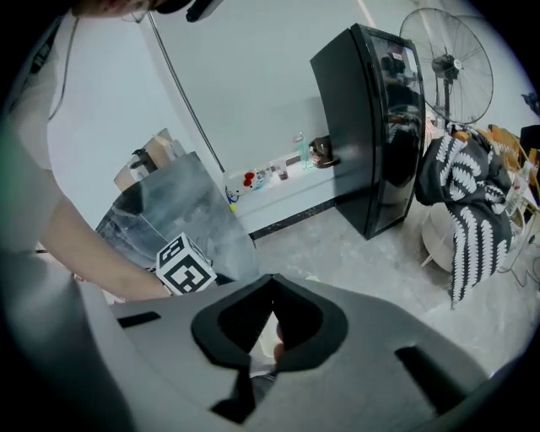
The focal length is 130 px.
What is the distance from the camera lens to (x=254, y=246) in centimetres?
104.2

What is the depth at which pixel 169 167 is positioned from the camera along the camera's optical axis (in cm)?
36.8

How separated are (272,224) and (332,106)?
0.902 m

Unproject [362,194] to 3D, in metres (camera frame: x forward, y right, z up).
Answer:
(0.622, 0.510, 0.109)

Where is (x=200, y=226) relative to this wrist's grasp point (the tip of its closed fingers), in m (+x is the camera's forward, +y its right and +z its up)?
(0.370, -0.280, 0.002)

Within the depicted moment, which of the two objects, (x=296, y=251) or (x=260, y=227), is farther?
(x=260, y=227)

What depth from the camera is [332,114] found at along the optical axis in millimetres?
559

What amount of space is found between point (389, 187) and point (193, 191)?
92.2cm

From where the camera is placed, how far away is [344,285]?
1.965 feet

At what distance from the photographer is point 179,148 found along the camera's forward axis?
19.39 inches

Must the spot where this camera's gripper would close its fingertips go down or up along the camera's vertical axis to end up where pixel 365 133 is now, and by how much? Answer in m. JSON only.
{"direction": "up", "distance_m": 0.393}

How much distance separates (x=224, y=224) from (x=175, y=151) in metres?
0.451

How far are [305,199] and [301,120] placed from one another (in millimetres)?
603

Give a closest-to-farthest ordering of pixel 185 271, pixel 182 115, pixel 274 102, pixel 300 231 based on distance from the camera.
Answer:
1. pixel 185 271
2. pixel 182 115
3. pixel 274 102
4. pixel 300 231

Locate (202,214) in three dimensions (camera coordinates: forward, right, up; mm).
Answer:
(514, -301, -3)

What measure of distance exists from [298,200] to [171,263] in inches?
35.38

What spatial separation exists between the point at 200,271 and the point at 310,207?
96.6cm

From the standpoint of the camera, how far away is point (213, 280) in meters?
0.180

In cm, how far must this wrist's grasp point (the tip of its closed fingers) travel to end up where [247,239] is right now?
88.9

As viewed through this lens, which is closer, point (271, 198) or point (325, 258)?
point (325, 258)

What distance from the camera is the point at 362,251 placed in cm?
69.4

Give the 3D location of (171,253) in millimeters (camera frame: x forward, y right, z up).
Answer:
(163, -154, -61)

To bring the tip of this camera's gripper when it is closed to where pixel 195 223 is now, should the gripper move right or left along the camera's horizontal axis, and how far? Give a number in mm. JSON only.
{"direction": "left", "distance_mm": 288}

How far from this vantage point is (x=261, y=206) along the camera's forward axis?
927 mm

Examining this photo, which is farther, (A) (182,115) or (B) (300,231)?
(B) (300,231)

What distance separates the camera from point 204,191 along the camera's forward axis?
595 mm

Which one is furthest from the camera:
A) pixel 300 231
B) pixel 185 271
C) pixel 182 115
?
pixel 300 231
